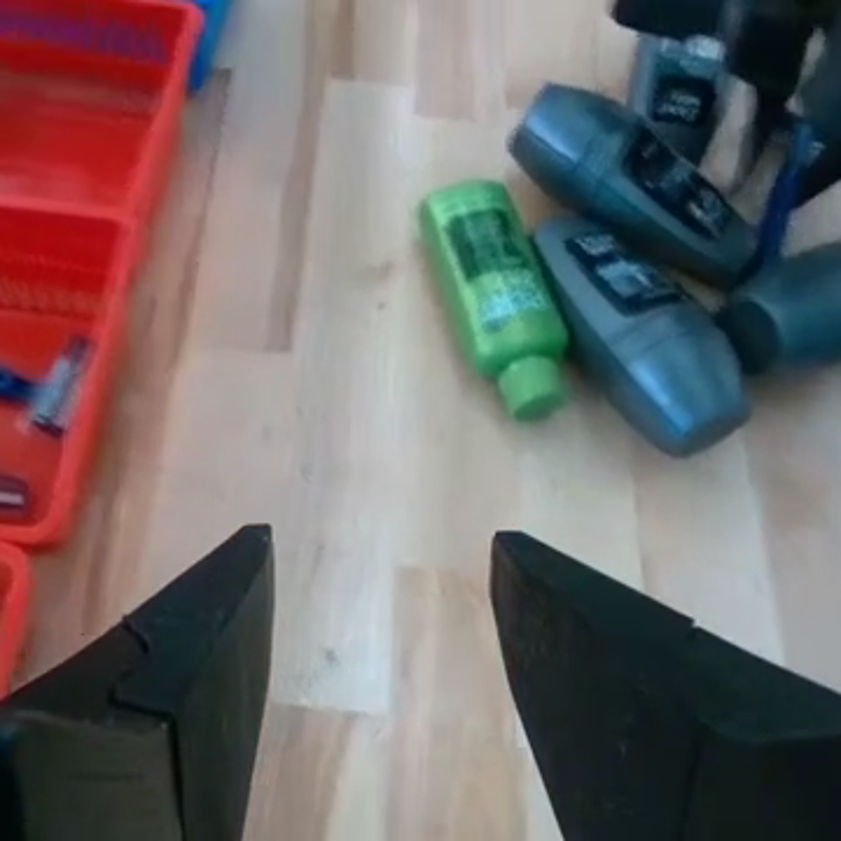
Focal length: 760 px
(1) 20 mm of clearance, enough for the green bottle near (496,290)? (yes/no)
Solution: no
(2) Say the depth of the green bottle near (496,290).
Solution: 279 mm
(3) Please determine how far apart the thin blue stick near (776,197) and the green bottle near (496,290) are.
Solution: 131 mm
